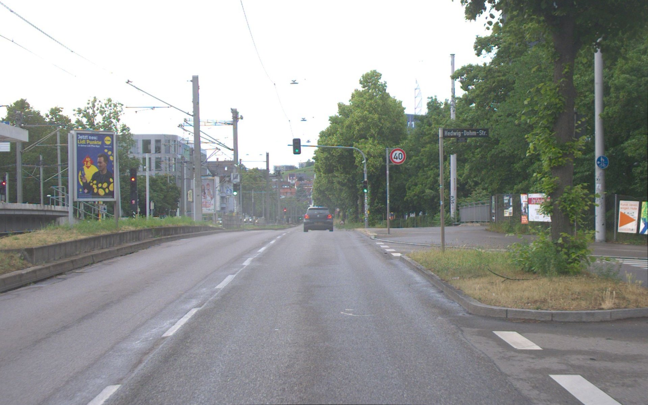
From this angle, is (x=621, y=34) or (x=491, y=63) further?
(x=491, y=63)

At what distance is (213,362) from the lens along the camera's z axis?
9991mm

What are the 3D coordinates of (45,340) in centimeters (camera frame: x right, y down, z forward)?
(-277, 142, 1161)

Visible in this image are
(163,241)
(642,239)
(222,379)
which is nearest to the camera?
(222,379)

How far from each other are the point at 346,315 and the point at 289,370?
4.25m

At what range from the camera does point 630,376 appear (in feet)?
30.0

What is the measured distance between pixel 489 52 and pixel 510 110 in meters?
10.9

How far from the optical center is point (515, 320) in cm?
1317

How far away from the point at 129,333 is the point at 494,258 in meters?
10.6

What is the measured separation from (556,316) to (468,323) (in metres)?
1.06

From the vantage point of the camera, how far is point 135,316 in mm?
13945

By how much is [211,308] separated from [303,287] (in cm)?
312

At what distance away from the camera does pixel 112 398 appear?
27.0 ft

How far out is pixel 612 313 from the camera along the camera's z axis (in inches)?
519

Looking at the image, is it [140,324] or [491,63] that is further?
[491,63]

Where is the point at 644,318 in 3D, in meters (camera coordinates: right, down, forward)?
(3.81, 1.41, 13.65)

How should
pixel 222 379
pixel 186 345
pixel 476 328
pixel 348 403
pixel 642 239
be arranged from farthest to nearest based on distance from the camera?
1. pixel 642 239
2. pixel 476 328
3. pixel 186 345
4. pixel 222 379
5. pixel 348 403

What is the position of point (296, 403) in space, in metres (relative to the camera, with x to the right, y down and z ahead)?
(-0.18, 1.41, 8.03)

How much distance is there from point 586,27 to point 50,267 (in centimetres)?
996

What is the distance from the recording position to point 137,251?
94.8 feet

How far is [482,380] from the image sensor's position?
905cm

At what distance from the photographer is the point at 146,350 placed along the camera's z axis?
419 inches

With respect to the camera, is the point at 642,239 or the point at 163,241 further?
the point at 642,239
